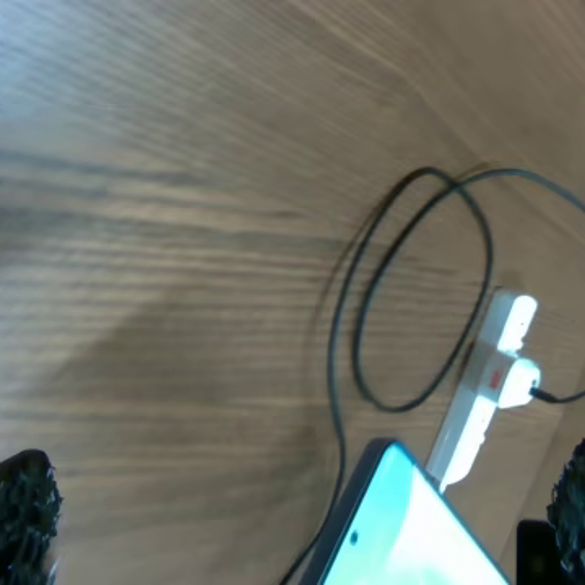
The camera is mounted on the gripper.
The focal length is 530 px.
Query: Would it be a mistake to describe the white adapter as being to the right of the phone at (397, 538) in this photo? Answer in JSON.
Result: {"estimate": "no"}
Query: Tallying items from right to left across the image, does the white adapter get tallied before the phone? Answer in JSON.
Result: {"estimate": "yes"}
